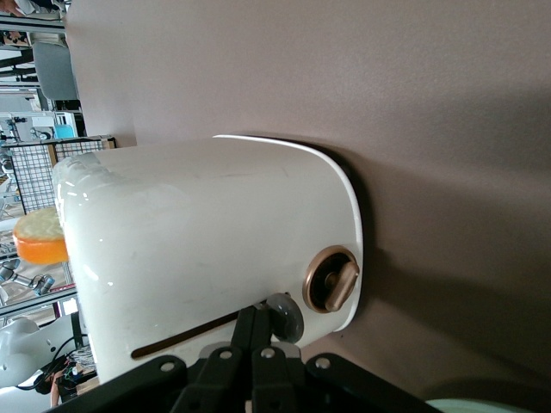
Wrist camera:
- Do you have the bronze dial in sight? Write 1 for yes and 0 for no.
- 1
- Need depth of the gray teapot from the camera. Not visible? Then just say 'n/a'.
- n/a
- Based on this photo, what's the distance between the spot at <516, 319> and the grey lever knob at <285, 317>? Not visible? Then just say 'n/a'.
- Straight line: 10.6 centimetres.
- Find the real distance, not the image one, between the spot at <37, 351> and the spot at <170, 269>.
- The distance is about 105.4 centimetres.
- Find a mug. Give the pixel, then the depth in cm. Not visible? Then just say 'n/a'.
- n/a
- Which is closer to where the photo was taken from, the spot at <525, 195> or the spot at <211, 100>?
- The spot at <525, 195>, it seems.
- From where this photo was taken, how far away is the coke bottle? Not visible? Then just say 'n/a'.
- n/a
